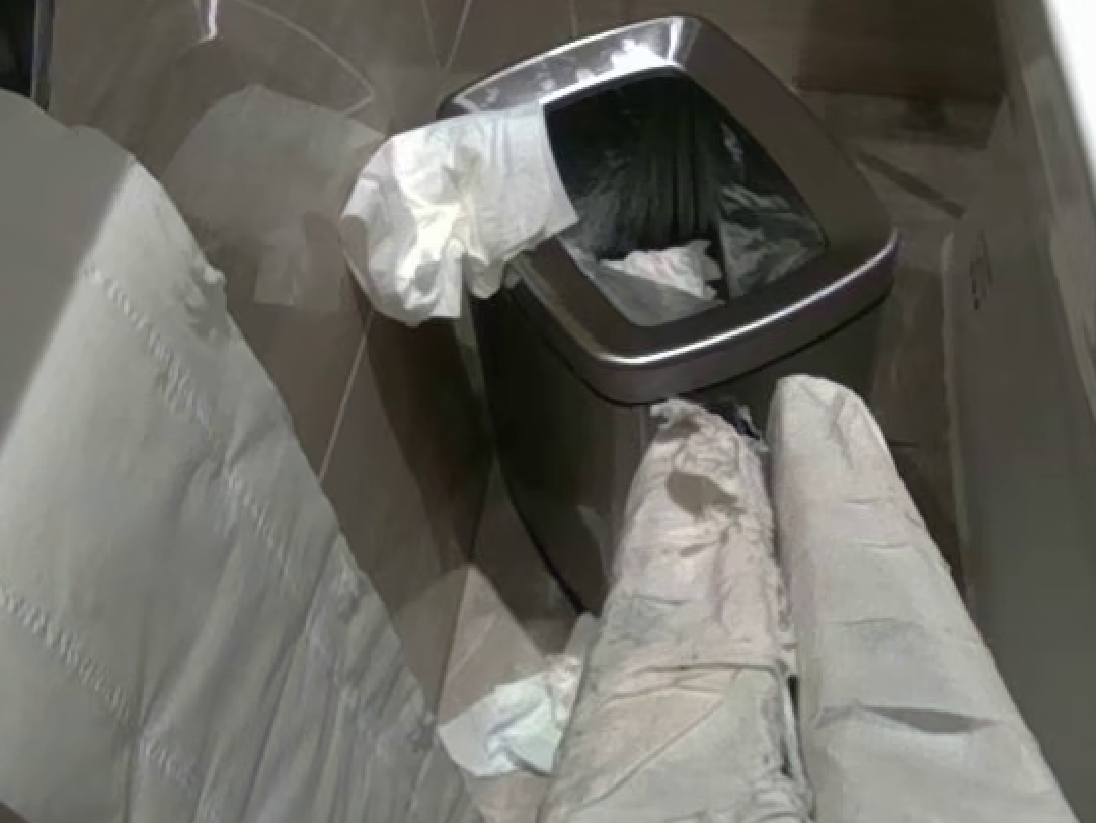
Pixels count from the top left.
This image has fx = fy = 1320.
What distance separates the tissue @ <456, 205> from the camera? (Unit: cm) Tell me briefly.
The tissue @ <456, 205> lies at roughly 63.0 cm from the camera.
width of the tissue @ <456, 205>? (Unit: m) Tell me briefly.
The width across the tissue @ <456, 205> works out to 0.103 m.
